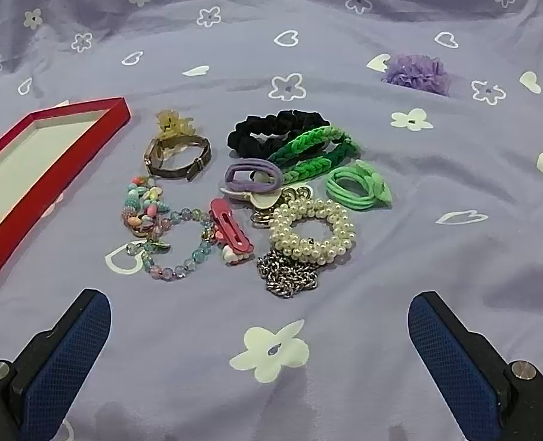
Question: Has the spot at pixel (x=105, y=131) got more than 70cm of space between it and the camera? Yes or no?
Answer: No.

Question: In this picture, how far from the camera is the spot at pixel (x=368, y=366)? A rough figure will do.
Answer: 0.17m.

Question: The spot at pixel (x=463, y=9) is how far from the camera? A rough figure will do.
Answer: 0.44m.

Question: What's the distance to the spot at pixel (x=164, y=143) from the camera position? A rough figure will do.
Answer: 0.35m.

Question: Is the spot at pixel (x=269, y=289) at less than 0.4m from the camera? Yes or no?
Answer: Yes.

